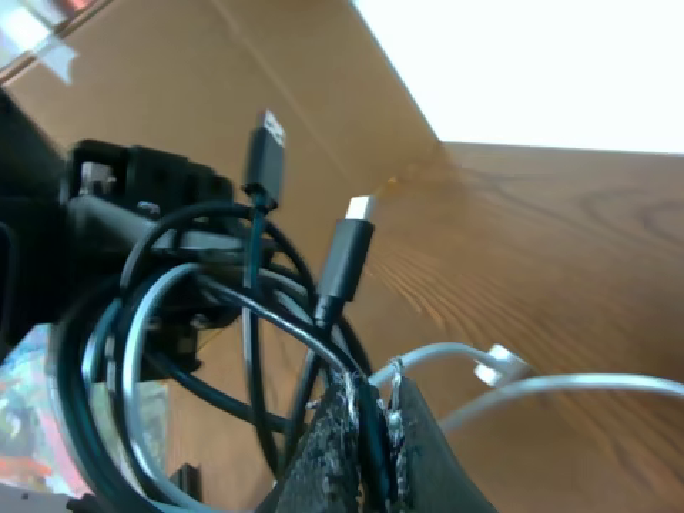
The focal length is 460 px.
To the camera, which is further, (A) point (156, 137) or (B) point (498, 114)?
(A) point (156, 137)

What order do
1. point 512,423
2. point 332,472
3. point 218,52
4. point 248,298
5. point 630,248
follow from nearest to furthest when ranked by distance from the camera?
1. point 332,472
2. point 248,298
3. point 512,423
4. point 630,248
5. point 218,52

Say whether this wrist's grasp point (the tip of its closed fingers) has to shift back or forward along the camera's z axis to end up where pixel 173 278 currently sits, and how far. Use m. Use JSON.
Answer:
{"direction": "forward", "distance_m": 0.061}

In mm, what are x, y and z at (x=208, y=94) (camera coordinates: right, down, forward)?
(-254, -311, 899)

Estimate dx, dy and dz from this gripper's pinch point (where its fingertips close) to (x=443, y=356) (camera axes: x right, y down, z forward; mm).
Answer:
(115, 83, 441)

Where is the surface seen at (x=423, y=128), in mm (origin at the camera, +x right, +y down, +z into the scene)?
(188, -291, 1043)

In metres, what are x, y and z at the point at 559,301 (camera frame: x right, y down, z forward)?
(0.236, 0.049, 0.489)

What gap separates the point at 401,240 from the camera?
81.5cm

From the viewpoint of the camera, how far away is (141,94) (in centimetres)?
86.7

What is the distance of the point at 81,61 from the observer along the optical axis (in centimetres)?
82.7

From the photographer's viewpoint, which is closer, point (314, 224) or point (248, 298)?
point (248, 298)

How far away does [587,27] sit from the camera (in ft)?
1.71

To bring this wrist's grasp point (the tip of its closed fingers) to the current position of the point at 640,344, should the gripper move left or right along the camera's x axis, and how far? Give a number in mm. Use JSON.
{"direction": "right", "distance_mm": 260}

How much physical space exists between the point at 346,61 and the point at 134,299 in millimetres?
910

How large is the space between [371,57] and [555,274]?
0.66m

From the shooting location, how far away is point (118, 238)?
0.561 ft

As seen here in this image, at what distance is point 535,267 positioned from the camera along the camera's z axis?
549mm

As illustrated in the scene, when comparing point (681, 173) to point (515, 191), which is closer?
point (681, 173)

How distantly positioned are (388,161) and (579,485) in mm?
802

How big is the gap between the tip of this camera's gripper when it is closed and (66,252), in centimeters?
15.0

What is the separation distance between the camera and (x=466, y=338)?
0.53 meters

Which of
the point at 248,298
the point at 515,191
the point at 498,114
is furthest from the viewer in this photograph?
the point at 498,114

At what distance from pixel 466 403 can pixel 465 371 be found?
0.04m

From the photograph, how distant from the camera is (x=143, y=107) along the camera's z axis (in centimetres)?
87.3

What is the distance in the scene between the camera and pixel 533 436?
0.39 m

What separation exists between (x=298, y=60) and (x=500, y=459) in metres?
0.81

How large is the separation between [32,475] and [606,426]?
109.2 cm
